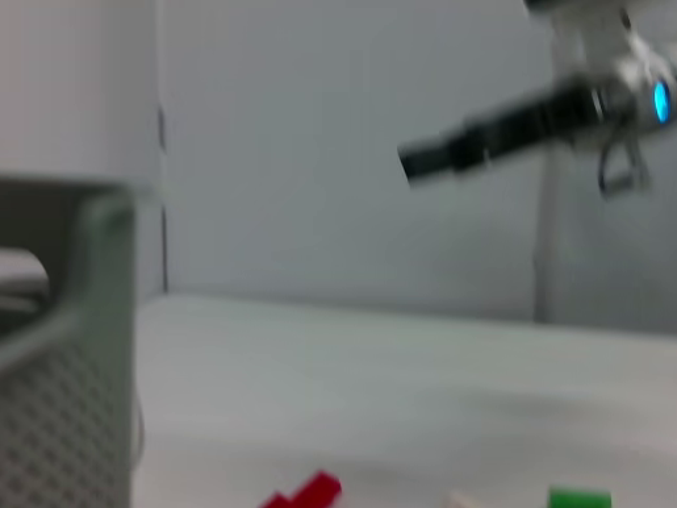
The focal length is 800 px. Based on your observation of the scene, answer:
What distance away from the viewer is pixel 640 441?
0.541m

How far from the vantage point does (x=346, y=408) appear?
58.3cm

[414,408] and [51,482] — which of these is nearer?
[51,482]

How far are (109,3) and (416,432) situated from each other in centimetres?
48.2

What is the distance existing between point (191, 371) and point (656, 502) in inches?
14.03

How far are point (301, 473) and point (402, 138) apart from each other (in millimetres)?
418

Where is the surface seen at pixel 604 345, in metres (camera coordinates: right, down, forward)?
(0.237, 0.082, 0.734)

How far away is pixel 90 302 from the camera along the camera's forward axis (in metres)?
0.270

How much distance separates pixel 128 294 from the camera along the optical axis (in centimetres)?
31.6

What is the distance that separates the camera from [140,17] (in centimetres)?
79.6

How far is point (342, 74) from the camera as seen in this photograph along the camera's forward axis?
808 mm

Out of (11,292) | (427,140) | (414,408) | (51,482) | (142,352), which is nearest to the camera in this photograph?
(51,482)

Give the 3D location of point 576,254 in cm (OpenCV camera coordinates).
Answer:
(23.5, 0.1, 80.8)

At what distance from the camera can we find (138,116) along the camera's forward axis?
2.650 ft

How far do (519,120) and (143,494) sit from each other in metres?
0.297

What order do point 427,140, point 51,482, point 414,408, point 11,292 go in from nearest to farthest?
point 51,482 < point 11,292 < point 414,408 < point 427,140

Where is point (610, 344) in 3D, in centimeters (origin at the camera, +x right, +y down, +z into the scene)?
(24.3, 8.1, 73.4)

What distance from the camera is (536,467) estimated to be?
50.1 centimetres

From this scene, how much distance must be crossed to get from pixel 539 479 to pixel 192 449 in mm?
216

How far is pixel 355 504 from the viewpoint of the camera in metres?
0.454

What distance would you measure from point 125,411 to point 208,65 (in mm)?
570

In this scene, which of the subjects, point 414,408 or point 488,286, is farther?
point 488,286

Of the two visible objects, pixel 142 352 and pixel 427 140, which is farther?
pixel 427 140
